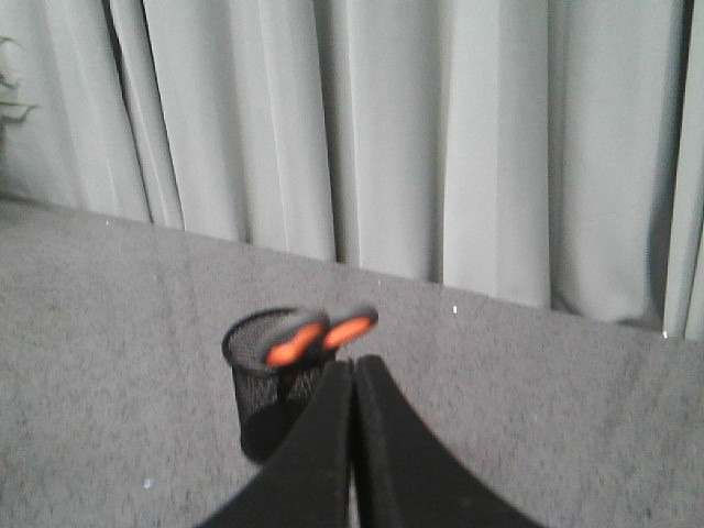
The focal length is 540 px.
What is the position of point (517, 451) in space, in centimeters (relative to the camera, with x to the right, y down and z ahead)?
(12.8, 15.8, 43.1)

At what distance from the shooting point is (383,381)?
9.9cm

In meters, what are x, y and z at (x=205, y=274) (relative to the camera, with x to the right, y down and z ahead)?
(-0.201, 0.029, 0.716)

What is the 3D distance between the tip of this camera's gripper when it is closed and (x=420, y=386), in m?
0.402

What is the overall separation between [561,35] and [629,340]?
31.9 centimetres

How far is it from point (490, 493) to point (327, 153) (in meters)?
0.667

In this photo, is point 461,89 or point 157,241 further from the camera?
point 157,241

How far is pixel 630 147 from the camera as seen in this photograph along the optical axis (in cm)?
55.7

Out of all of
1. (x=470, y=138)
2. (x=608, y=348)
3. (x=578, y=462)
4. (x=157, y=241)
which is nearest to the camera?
(x=578, y=462)

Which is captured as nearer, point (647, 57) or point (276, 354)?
point (276, 354)

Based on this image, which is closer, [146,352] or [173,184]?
[146,352]

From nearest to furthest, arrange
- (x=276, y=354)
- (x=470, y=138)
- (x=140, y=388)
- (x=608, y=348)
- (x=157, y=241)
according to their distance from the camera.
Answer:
1. (x=276, y=354)
2. (x=140, y=388)
3. (x=608, y=348)
4. (x=470, y=138)
5. (x=157, y=241)

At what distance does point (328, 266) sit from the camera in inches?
28.72

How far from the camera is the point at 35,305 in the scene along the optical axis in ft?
2.134

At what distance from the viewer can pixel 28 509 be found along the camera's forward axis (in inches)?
15.21

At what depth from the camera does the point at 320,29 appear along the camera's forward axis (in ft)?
2.157

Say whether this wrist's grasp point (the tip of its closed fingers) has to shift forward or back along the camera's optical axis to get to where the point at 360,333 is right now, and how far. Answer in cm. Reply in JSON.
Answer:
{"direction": "forward", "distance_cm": 24.5}

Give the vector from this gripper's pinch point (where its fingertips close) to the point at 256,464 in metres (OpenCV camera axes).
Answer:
(-0.078, 0.133, 0.304)

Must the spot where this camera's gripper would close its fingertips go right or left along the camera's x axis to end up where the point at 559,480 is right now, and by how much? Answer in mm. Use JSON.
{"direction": "right", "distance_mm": 150}

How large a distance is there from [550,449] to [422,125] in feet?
1.245

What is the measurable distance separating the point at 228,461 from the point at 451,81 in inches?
17.42

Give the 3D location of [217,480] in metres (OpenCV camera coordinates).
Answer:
(-0.105, 0.171, 0.409)

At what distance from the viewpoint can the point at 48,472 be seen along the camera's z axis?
41.8 cm

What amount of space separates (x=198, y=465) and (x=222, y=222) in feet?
1.544

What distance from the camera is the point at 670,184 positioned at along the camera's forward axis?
0.563 metres

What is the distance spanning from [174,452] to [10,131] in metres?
0.801

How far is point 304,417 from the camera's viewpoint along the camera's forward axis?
8.8cm
